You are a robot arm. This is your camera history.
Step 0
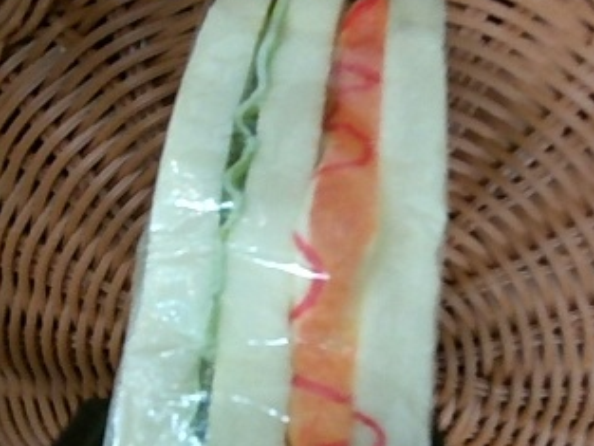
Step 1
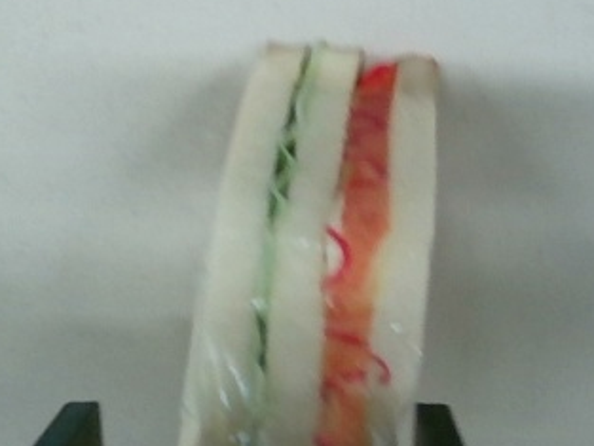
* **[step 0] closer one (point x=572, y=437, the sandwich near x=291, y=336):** the sandwich near x=291, y=336
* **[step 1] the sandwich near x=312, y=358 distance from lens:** 0.148 metres
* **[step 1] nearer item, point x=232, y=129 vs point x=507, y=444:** point x=232, y=129
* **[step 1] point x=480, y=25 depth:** 0.197 metres
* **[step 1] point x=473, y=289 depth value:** 0.224 metres
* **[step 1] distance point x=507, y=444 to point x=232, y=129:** 0.137 metres
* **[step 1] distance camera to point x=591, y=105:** 0.204 metres
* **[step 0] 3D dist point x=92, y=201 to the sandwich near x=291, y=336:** 0.094 metres
